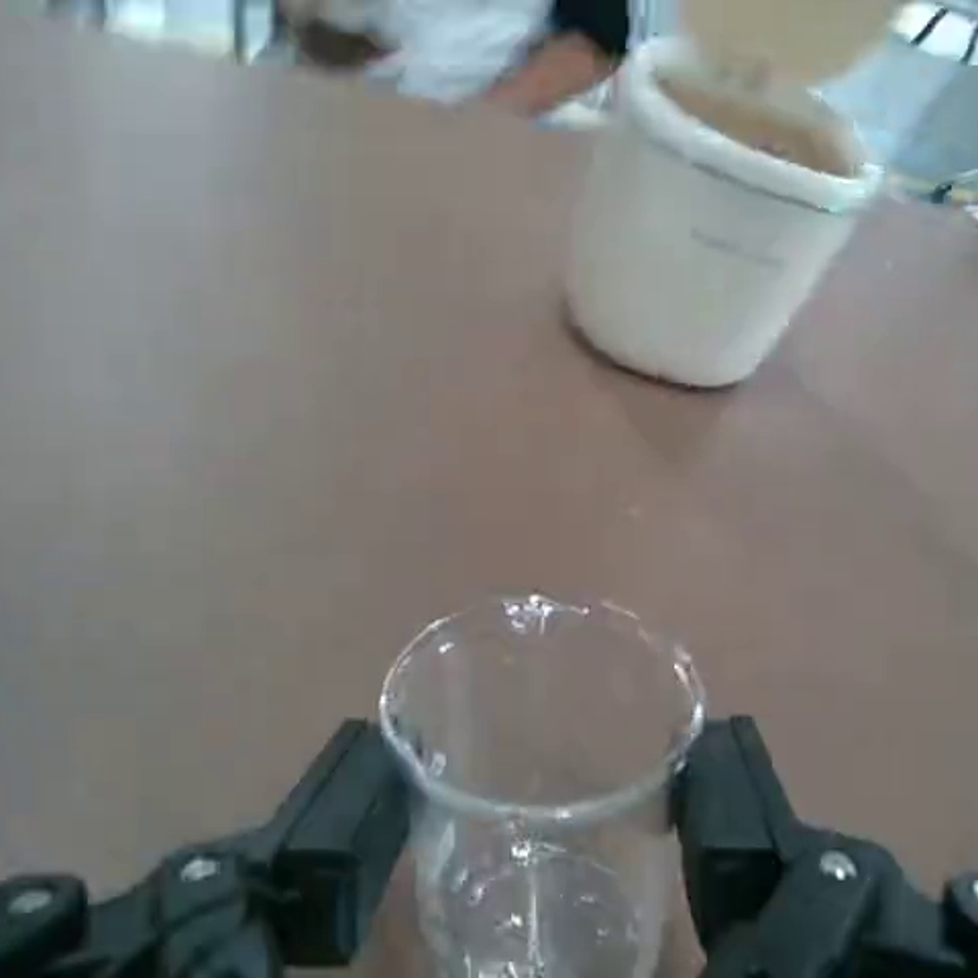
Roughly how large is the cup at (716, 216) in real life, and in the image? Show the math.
True span ~ 17.1 cm
Edges: (656, 376), (767, 82)
Apparent span = sqrt((767 - 656)**2 + (376 - 82)**2) = 314 px
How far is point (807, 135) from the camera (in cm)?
42.8
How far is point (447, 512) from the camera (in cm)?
32.8
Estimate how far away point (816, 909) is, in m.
0.090
